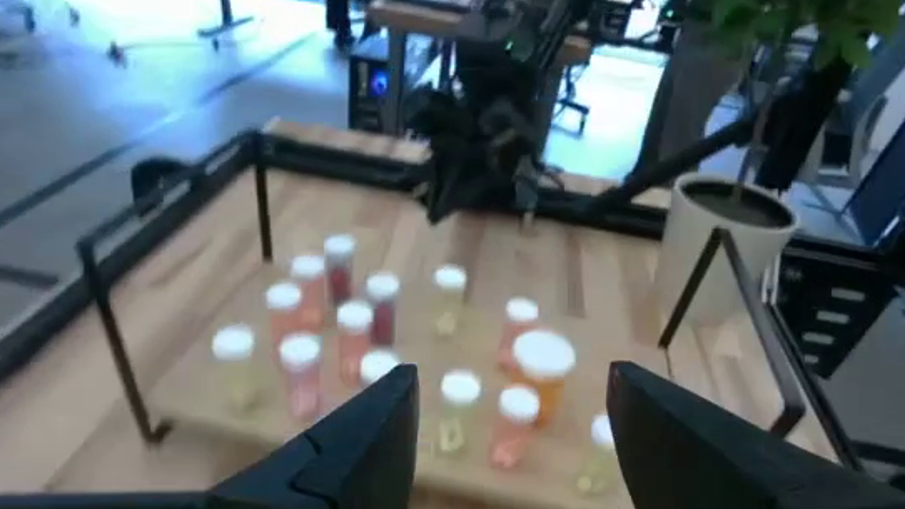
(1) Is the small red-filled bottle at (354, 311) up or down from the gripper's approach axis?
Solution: Shift down.
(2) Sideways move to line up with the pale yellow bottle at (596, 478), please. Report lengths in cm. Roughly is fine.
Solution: 8 centimetres to the right, approximately.
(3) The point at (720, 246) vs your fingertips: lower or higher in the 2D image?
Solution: The point at (720, 246) is higher in the 2D image.
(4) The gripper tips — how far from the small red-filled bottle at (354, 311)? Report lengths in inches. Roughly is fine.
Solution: 12 inches.
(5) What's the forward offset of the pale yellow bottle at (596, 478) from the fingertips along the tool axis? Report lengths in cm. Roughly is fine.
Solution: 22 centimetres from the fingertips.
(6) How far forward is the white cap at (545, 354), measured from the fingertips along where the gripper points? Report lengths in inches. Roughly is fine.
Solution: Close to 10 inches.
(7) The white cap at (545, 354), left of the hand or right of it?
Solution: Hmm, right.
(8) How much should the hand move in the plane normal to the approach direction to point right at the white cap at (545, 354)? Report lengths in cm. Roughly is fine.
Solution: Move 5 centimetres to the right and 12 centimetres down.
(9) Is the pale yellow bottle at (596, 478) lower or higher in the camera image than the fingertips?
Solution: In the camera image, the pale yellow bottle at (596, 478) appears lower than the fingertips.
